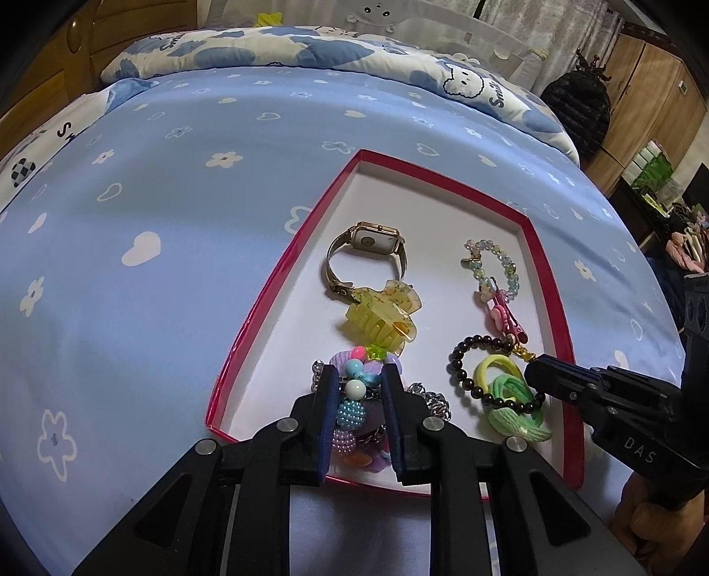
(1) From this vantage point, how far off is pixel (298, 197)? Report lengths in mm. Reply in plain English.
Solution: About 231 millimeters.
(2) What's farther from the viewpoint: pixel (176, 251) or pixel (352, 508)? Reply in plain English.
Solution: pixel (176, 251)
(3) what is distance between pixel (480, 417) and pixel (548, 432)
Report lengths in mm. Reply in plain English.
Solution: roughly 50 millimeters
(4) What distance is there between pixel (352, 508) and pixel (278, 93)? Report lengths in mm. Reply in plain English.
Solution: My estimate is 622 millimeters.
